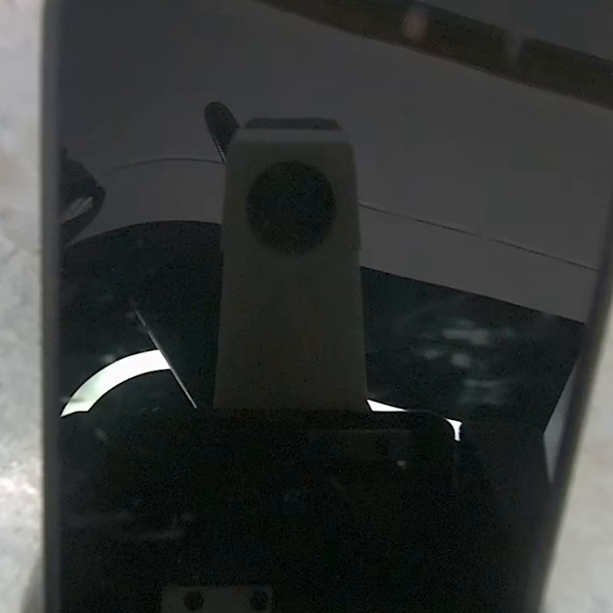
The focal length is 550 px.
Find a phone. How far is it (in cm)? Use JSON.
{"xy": [304, 368], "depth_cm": 8.4}
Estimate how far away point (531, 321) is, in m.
0.084
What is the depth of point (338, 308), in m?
0.082
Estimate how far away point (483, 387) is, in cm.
8.5
